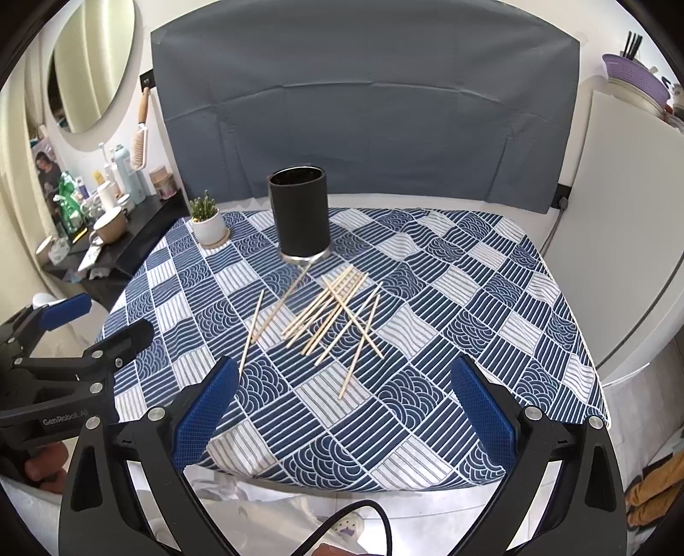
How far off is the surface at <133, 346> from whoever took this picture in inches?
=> It's roughly 4.3 in from the lens.
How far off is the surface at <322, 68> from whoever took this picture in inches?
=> It's roughly 17.6 in from the lens.
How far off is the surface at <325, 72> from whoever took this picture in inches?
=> It's roughly 17.9 in from the lens.
